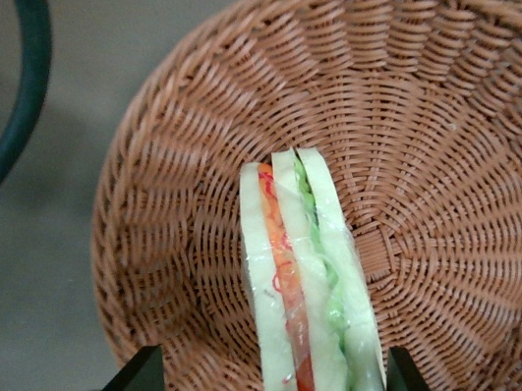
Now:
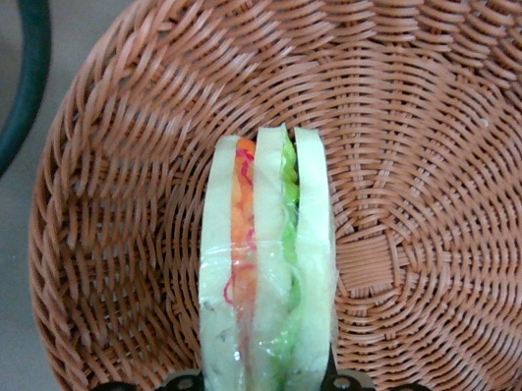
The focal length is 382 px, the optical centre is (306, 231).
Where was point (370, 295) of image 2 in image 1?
[372, 281]
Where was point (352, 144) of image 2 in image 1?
[343, 157]
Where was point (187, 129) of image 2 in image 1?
[205, 158]
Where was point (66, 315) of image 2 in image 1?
[126, 320]
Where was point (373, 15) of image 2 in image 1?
[349, 50]
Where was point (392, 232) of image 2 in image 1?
[385, 226]
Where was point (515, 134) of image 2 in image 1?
[480, 133]
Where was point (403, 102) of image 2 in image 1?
[382, 117]
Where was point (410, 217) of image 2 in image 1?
[398, 212]
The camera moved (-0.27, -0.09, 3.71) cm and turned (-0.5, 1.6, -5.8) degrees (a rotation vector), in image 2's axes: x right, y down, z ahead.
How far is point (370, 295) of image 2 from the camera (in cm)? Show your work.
Same point in image 1: (372, 281)
Lens distortion: small
With the camera's turn undone = (372, 281) rotated by (0.5, -1.6, 5.8) degrees = (356, 283)
Parallax in x = 356 − 370 = -14 px
Pixels from centre = 356 − 306 = 50 px
Depth = (focal length × move right − pixels from centre × move ahead) ÷ parallax = (382 × (-0.27) − 50 × 3.71) ÷ (-14) = (-103.14 − 185.5) ÷ (-14) = -288.64 ÷ (-14) = 20.6 cm
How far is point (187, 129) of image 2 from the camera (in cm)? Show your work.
Same point in image 1: (205, 158)
Lens distortion: small
With the camera's turn undone = (205, 158) rotated by (0.5, -1.6, 5.8) degrees = (201, 144)
Parallax in y = 144 − 129 = 15 px
Pixels from centre = 144 − 231 = -87 px
Depth = (focal length × move down − pixels from centre × move ahead) ÷ parallax = (382 × (-0.09) − (-87) × 3.71) ÷ 15 = (-34.38 − (-322.77)) ÷ 15 = 288.39 ÷ 15 = 19.2 cm
